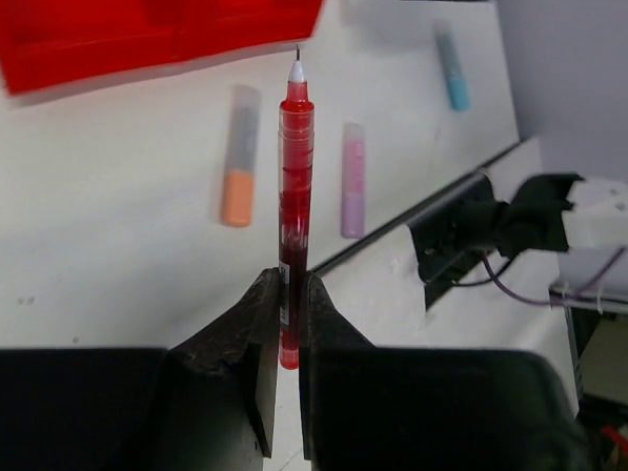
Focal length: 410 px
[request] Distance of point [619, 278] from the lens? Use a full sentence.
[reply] Point [619, 278] is at a depth of 713 mm.
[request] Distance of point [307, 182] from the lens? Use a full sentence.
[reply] Point [307, 182] is at a depth of 118 mm.
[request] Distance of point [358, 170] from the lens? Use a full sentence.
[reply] Point [358, 170] is at a depth of 427 mm.
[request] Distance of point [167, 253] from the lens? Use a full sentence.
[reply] Point [167, 253] is at a depth of 313 mm.
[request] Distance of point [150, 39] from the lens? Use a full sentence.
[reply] Point [150, 39] is at a depth of 260 mm.
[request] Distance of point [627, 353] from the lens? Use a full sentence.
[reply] Point [627, 353] is at a depth of 3145 mm.
